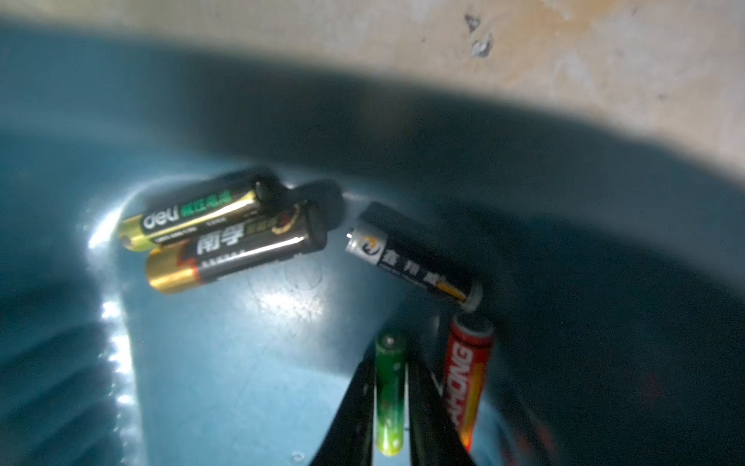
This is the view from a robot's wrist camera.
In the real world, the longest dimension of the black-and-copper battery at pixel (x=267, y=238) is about 5 cm.
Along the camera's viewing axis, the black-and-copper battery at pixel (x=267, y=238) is 7 cm out.
